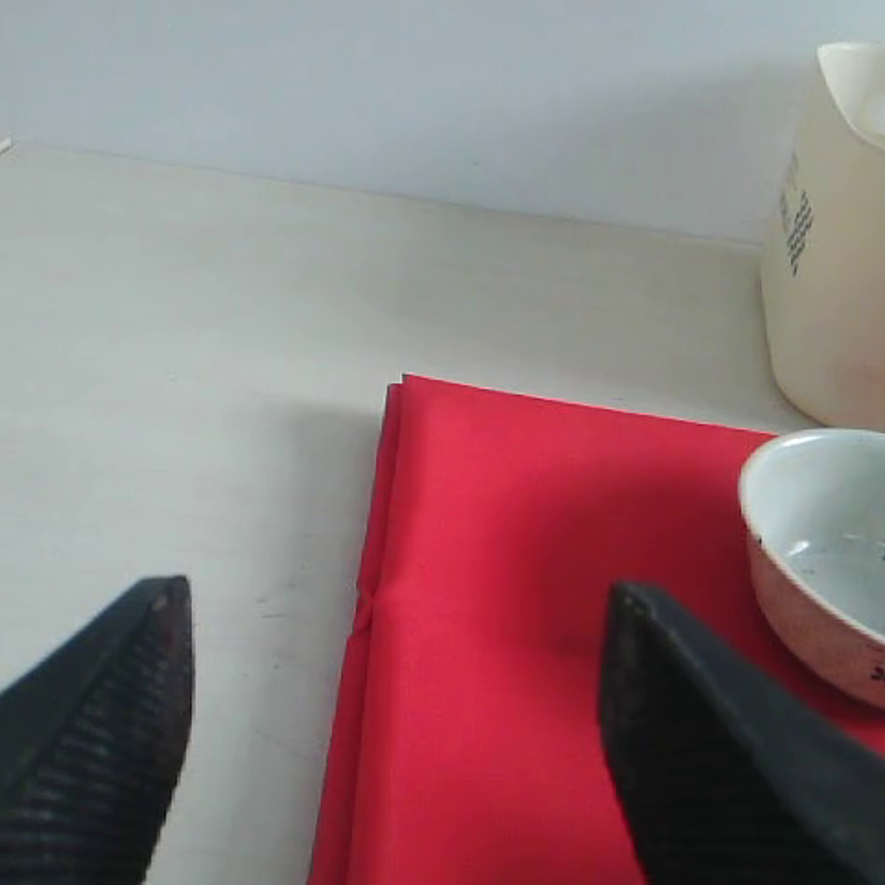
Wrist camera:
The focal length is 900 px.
In this wrist-cam shot, is the bowl at (873,563) on the left or the right side of the fingers?
[A] right [B] left
A
Estimate how much forward motion is left before the fingertips draw even with the bowl at (873,563).
[A] 0.218 metres [B] 0.104 metres
A
